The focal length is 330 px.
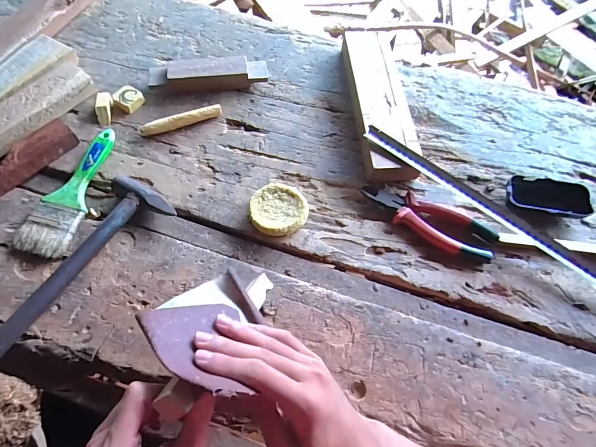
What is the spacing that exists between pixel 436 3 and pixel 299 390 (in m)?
1.634

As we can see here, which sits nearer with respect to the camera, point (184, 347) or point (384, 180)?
point (184, 347)

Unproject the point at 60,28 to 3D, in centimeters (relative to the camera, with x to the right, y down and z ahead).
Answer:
(-41.8, -34.3, 58.8)

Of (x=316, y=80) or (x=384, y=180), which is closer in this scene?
(x=384, y=180)

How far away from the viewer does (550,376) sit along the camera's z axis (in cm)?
38.0

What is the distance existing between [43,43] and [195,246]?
436mm

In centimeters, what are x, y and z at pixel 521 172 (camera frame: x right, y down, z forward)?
(34.4, -7.8, 51.4)

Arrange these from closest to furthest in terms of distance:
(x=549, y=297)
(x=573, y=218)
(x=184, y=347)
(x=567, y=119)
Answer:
(x=184, y=347)
(x=549, y=297)
(x=573, y=218)
(x=567, y=119)

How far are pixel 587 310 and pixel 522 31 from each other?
159.2cm

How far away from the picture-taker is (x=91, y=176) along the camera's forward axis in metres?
0.460

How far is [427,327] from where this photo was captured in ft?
1.312

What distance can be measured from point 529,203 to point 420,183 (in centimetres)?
15.7

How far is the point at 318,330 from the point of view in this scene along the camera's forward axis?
0.391m

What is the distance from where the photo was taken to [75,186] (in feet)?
1.455

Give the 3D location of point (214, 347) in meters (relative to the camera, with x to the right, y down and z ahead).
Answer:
(-0.066, 0.097, 0.262)

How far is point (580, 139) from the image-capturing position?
54.7 centimetres

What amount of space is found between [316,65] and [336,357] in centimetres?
48.4

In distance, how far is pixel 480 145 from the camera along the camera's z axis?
21.12 inches

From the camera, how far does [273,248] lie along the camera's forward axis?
443 mm

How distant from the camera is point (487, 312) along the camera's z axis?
0.416 m

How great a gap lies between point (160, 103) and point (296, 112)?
0.219m

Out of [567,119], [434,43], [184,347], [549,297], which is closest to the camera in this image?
[184,347]

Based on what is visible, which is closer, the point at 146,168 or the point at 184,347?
the point at 184,347
